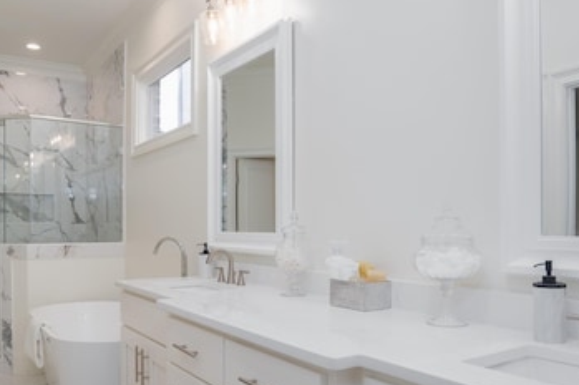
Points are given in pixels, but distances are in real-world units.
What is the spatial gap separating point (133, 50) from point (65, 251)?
5.65 feet

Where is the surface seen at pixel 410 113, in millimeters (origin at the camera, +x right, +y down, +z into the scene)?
(383, -243, 1626)

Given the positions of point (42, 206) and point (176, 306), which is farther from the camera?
point (42, 206)

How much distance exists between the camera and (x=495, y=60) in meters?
1.39

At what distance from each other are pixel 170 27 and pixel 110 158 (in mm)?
1502

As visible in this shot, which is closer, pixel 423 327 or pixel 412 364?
pixel 412 364

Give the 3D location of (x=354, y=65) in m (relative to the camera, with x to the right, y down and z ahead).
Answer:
(0.23, -0.45, 1.87)

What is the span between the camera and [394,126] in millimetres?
1684

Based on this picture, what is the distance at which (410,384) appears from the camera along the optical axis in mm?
935

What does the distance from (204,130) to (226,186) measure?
1.35ft

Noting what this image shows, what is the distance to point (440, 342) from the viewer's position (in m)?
1.13

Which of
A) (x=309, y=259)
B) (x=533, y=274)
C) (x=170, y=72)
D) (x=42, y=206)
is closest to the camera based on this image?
(x=533, y=274)

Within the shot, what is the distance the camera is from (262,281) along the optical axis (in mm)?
2333

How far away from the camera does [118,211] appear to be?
14.4 ft

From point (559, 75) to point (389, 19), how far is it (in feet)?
2.10

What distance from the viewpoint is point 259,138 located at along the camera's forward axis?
2.38 meters

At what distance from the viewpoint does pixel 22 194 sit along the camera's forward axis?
4.24 meters

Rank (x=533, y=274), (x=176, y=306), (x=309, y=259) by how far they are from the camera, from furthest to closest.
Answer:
(x=309, y=259), (x=176, y=306), (x=533, y=274)

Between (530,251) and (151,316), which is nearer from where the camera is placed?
(530,251)

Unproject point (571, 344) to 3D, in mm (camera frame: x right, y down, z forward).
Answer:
(640, 347, 1116)

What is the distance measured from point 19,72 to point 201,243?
3571 millimetres

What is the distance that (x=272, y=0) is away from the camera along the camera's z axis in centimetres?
236

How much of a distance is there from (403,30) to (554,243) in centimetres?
83
